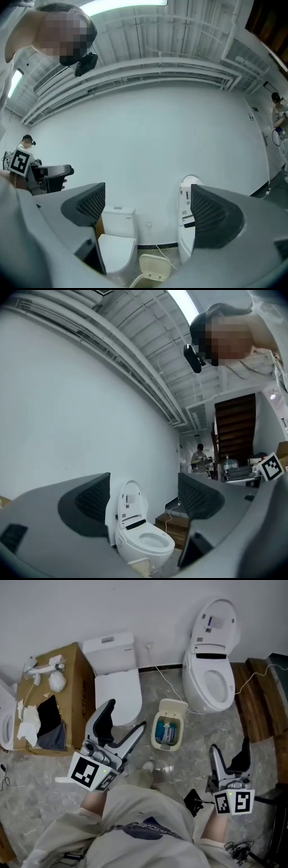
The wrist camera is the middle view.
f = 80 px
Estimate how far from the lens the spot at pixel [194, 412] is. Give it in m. 2.014 metres.
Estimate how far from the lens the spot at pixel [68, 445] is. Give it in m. 0.586 metres.
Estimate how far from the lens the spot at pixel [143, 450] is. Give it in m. 1.327 metres.
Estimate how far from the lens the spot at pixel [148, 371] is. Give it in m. 1.426 metres.
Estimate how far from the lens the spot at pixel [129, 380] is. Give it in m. 1.427 metres.
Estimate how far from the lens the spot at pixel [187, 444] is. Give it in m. 3.905 metres.
